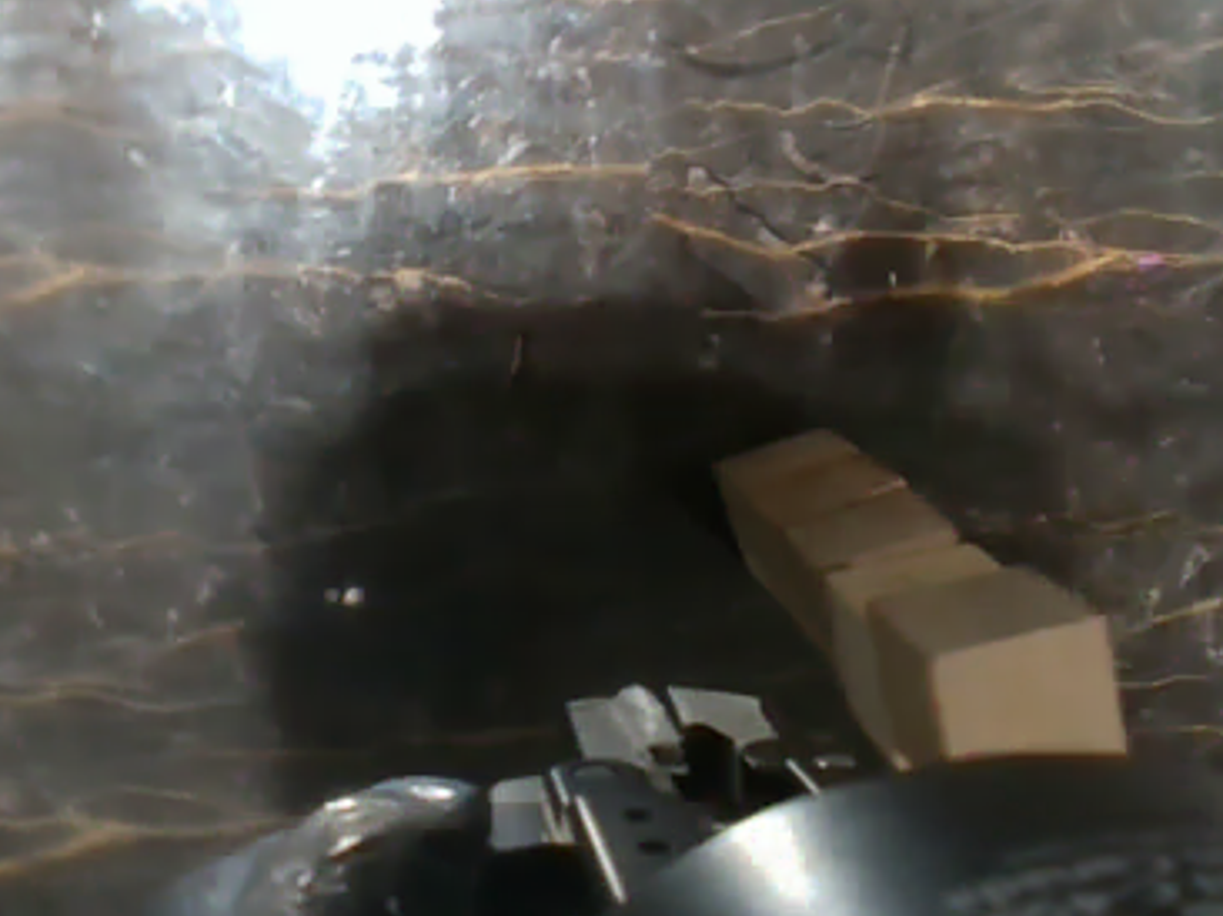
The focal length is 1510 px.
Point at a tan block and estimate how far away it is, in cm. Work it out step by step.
Pixel: (990, 643)
Opposite edges: (884, 685), (1112, 653)
Size in pixels = sqrt((1112 - 884)^2 + (685 - 653)^2) = 230 px
Real size: about 4.0 cm
Distance from the camera = focal length * real size / size in pixels = 1510 * 4.0 / 230 = 26.3 cm
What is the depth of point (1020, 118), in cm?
37.3
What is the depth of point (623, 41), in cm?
36.6
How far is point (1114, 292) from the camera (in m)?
0.382
